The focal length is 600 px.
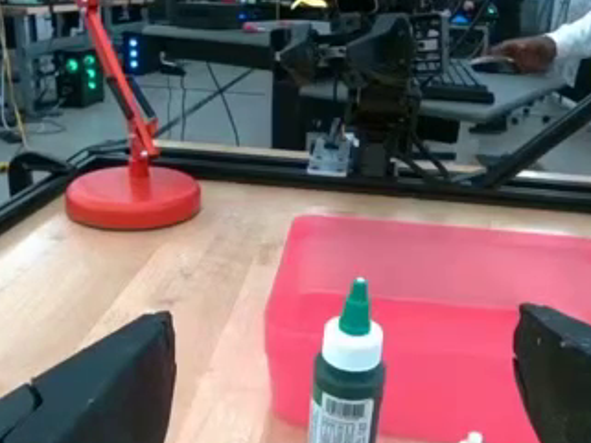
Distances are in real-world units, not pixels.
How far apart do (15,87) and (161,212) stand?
324.9cm

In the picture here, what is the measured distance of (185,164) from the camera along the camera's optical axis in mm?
797

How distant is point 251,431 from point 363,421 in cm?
9.1

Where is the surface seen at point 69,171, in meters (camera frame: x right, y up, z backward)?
(-0.279, 0.061, -0.727)

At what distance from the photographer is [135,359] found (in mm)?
84

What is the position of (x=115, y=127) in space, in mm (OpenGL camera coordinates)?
(-945, 491, -3095)

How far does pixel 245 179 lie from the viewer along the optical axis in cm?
78.1

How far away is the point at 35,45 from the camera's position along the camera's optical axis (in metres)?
3.412

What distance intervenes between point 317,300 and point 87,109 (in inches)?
133.26

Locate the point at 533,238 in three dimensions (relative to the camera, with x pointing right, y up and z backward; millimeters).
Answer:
(184, -13, -465)

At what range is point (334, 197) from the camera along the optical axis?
74.2 centimetres

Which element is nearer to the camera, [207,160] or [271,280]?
[271,280]

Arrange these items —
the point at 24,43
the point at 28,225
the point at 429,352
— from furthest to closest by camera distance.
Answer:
the point at 24,43 → the point at 28,225 → the point at 429,352

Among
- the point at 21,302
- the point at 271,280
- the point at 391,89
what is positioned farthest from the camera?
the point at 391,89

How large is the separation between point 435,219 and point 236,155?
0.974 ft

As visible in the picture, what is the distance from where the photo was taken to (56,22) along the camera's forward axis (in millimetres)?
3542

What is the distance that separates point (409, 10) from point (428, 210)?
9.74 inches

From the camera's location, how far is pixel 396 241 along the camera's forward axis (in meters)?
0.487

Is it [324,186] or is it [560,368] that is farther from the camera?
[324,186]

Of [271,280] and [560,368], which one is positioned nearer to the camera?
[560,368]

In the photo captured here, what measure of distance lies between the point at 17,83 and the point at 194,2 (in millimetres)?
2563

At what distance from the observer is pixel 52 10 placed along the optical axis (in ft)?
10.597

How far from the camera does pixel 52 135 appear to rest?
2.986m
